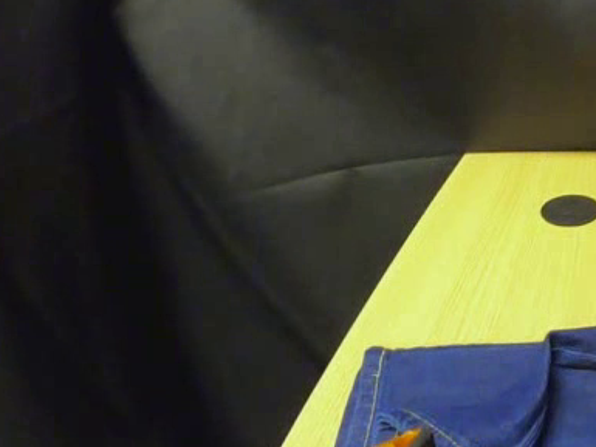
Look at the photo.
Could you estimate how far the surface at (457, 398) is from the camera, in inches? 9.7 inches.
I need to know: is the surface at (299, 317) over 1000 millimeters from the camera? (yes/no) No.
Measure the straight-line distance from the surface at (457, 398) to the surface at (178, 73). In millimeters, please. 544 millimeters.
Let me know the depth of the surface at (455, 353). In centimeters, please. 27.8 centimeters.
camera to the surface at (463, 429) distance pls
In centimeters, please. 22.3 centimeters.
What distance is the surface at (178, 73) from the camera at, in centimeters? 61.0 centimeters.
